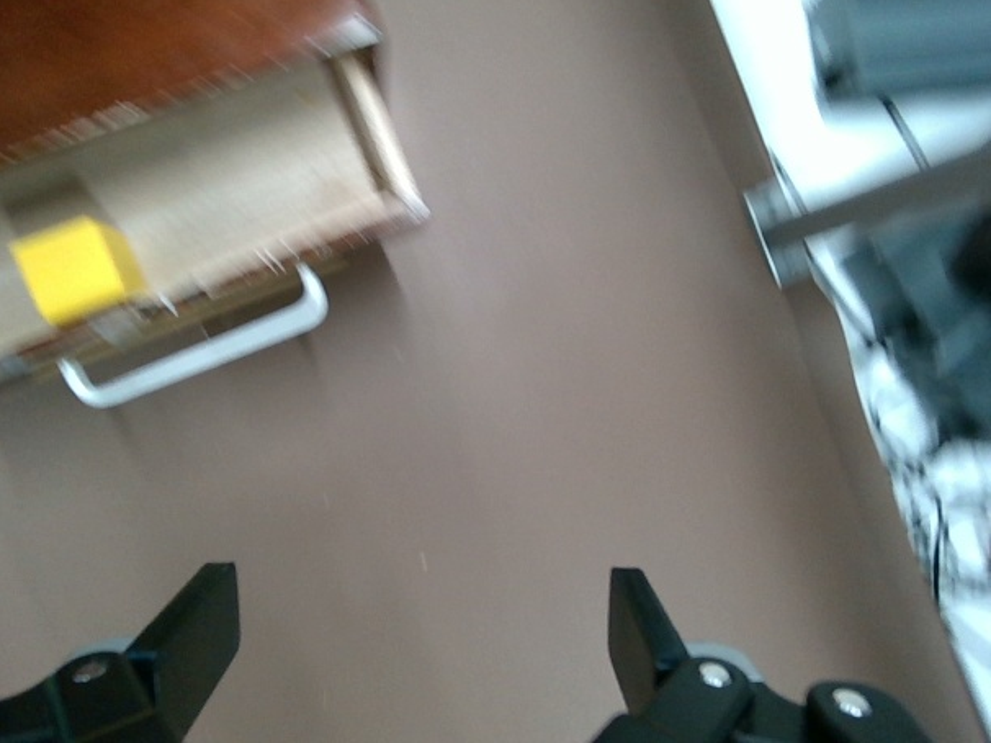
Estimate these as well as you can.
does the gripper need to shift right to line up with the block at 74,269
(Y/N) N
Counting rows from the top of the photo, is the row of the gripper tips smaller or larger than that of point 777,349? larger
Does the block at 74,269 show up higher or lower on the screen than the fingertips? higher
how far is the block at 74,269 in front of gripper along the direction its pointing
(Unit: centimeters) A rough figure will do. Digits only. 23
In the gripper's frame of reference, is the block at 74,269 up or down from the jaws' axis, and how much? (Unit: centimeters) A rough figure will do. 8 up
